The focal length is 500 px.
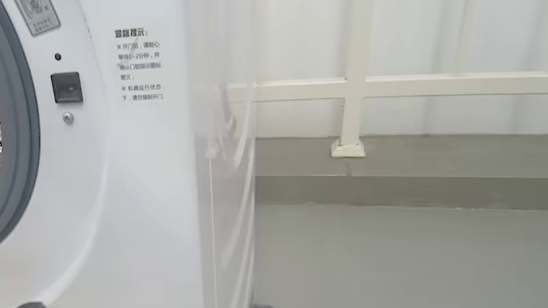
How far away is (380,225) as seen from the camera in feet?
3.487

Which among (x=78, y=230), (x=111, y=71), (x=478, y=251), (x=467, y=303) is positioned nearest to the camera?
(x=111, y=71)

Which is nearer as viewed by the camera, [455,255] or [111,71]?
[111,71]

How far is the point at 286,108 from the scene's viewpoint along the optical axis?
1162 mm

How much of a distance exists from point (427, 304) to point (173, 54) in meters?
0.659

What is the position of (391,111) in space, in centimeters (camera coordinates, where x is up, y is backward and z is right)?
(8.7, -121.6, 23.6)

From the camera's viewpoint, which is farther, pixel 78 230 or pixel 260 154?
pixel 260 154

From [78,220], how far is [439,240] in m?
0.768

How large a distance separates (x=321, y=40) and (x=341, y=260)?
0.446 m

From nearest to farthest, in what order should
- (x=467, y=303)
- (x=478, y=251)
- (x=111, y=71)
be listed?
1. (x=111, y=71)
2. (x=467, y=303)
3. (x=478, y=251)

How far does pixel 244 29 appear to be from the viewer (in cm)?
56.0

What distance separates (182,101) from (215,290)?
17.9 centimetres

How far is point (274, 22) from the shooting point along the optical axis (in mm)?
1093

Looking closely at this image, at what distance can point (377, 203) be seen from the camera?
1110 mm

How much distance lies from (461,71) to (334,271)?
496mm

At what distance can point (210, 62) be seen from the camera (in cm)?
38.8

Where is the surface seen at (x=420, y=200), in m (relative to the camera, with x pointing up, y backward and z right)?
(-0.095, -1.106, 0.277)

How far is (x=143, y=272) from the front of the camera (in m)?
0.382

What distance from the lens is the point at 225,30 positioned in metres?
0.447

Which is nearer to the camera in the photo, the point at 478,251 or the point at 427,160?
the point at 478,251

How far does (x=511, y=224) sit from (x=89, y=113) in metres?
0.913

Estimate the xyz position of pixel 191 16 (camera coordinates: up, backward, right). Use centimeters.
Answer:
(8.5, -32.4, -5.3)

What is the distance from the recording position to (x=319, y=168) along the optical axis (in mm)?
1103
